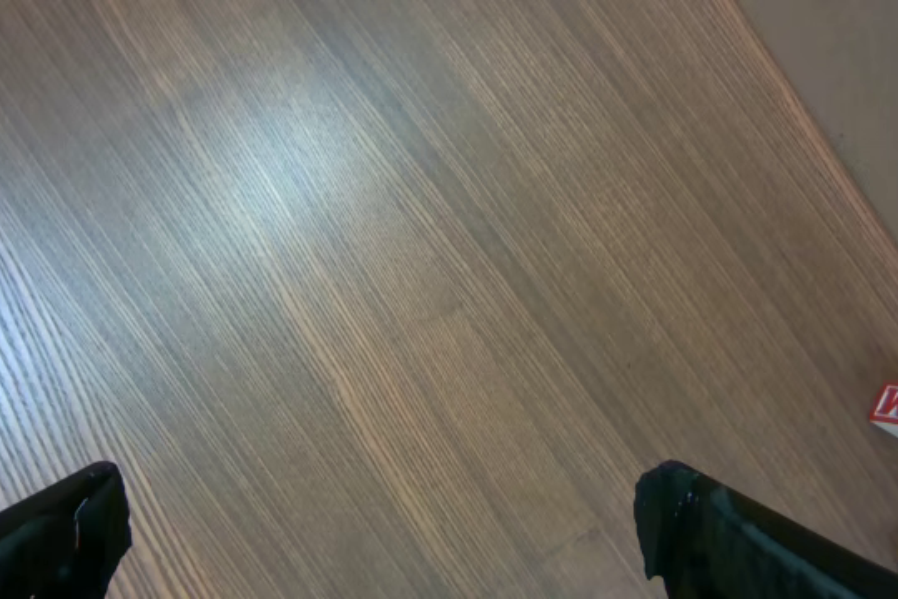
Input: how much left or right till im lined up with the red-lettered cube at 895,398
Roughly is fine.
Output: Just about 33 centimetres to the right.
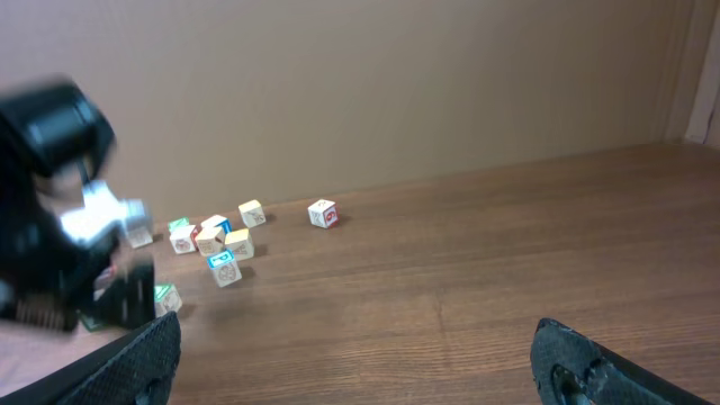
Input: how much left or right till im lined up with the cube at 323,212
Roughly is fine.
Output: Just about 5 centimetres to the left.
